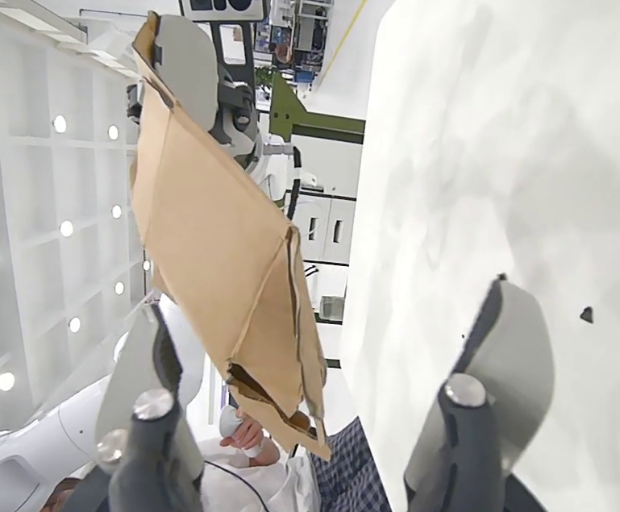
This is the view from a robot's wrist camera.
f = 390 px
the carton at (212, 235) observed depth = 15.8 cm
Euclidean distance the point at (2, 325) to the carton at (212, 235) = 555.8 cm
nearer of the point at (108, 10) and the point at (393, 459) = The point at (393, 459)
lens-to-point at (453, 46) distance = 33.5 cm
